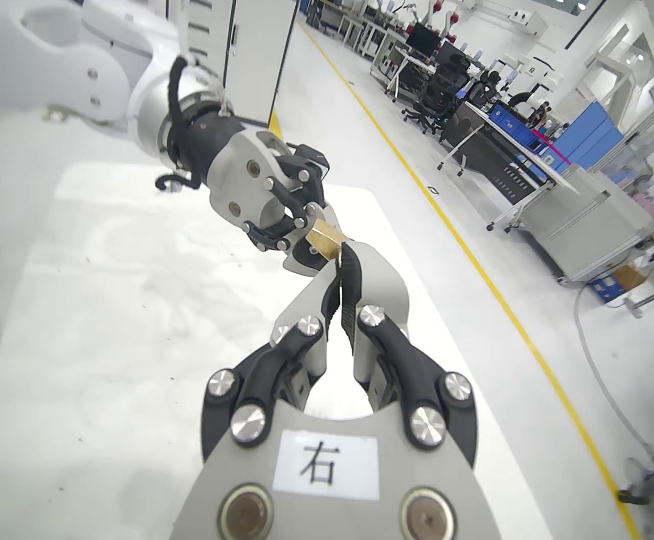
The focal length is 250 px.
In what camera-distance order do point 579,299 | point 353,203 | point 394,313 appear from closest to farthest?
point 394,313 < point 353,203 < point 579,299

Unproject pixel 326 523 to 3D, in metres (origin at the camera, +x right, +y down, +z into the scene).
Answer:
(-0.001, 0.057, 0.048)

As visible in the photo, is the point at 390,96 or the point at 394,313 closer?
the point at 394,313

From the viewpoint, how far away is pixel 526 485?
1.014 feet

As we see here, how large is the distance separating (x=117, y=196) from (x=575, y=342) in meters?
2.769

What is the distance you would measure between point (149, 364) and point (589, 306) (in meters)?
3.416

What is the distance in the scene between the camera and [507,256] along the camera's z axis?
2.239 m

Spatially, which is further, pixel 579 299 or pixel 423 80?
pixel 423 80

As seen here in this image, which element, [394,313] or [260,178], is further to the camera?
[260,178]

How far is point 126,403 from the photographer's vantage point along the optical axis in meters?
0.229

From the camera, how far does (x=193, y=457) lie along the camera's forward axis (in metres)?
0.223

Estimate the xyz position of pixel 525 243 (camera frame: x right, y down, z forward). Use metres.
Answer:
(2.143, -0.168, 2.589)

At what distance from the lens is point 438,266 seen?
5.827 feet

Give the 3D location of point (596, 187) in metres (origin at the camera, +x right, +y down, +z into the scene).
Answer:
(2.447, -0.653, 2.059)

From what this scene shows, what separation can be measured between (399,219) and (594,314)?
2.181 m

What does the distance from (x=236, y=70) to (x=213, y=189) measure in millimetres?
2051

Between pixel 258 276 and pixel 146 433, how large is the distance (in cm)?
22.1

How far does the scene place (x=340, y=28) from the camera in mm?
4907

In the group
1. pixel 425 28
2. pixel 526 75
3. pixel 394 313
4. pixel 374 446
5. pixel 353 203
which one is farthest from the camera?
pixel 425 28

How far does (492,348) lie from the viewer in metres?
1.455

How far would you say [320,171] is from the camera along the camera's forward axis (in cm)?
17.9

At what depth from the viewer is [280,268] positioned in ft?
1.289

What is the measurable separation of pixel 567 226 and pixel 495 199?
3.134 feet
